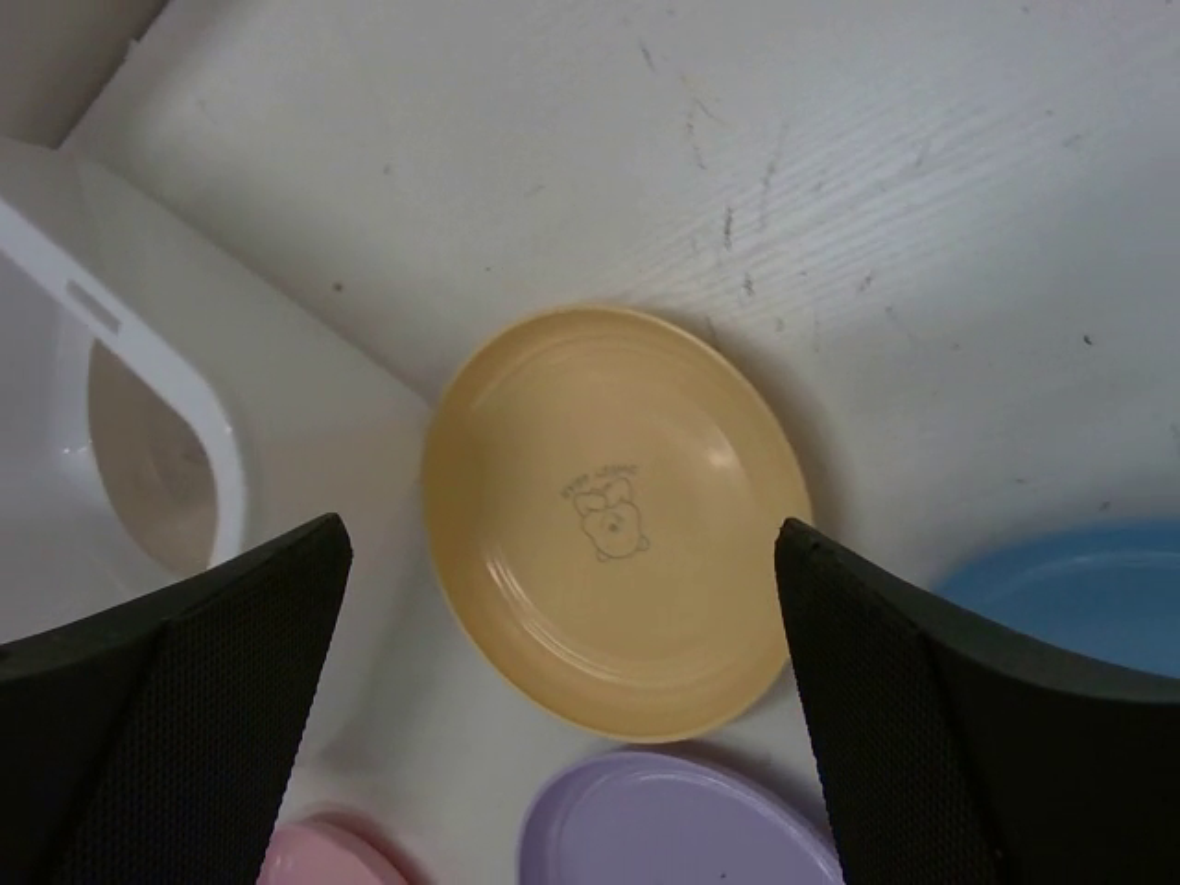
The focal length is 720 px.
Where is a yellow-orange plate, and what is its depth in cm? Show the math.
Pixel: (613, 478)
Edge pixels: (579, 725), (643, 313)
Apparent size = √((643 − 579)² + (725 − 313)²) = 417 px
Real size ≈ 19.6 cm
Distance from the camera = focal length × real size ÷ apparent size = 720 × 19.6 ÷ 417 = 33.8 cm
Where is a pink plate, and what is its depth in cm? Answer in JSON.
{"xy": [314, 852], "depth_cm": 50.9}
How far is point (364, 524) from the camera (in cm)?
33.3
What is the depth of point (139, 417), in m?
0.509
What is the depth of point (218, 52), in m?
0.430
